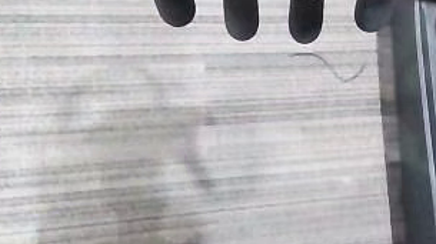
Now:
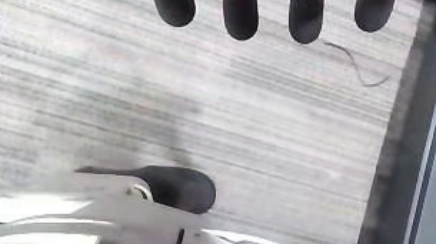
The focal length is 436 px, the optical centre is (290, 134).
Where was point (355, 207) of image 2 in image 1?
[377, 204]
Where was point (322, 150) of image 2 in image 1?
[326, 160]
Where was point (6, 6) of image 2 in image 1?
out of view
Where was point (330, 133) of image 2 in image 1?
[328, 141]
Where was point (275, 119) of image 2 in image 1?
[269, 148]
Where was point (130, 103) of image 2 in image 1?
[124, 186]
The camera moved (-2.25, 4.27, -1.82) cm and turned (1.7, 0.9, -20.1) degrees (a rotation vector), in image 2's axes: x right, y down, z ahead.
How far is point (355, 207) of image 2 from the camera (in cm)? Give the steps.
In image 1: (377, 204)
Lens distortion: small
Without the rotation = (377, 204) rotated by (-1.7, -0.9, 20.1) degrees = (339, 241)
Disparity in y = 241 - 207 = 34 px
Pixels from centre = 241 - 134 = 107 px
Depth = (focal length * move down - pixels from centre * move ahead) / disparity = (436 * 4.27 - 107 * (-1.82)) / 34 = (1861.72 - (-194.74)) / 34 = 2056.46 / 34 = 60.5 cm
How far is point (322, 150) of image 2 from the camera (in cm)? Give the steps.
In image 1: (326, 160)
Lens distortion: small
Without the rotation = (326, 160) rotated by (-1.7, -0.9, 20.1) degrees = (306, 182)
Disparity in y = 182 - 150 = 32 px
Pixels from centre = 182 - 134 = 48 px
Depth = (focal length * move down - pixels from centre * move ahead) / disparity = (436 * 4.27 - 48 * (-1.82)) / 32 = (1861.72 - (-87.36)) / 32 = 1949.08 / 32 = 60.9 cm
